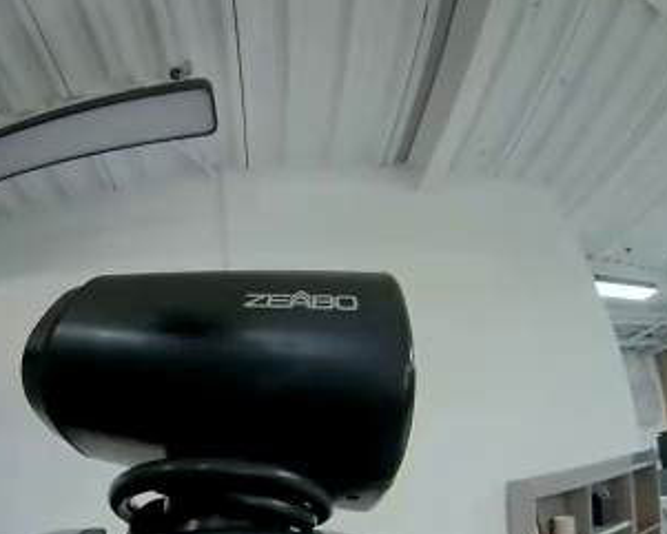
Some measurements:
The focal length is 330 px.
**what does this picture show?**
a black zeabo device shaped like a hair dryer with a coiled cord, in a white room with a ridged ceiling and a shelf unit off to the right.

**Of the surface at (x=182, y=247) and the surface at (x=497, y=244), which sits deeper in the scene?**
The surface at (x=497, y=244) is the more distant one.

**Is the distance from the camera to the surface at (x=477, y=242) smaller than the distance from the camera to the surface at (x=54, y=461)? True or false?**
False

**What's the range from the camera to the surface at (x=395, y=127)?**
Maybe 1.61m.

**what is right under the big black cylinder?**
a looped black cord is right under it.

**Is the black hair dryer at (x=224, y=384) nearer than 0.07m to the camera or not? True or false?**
False

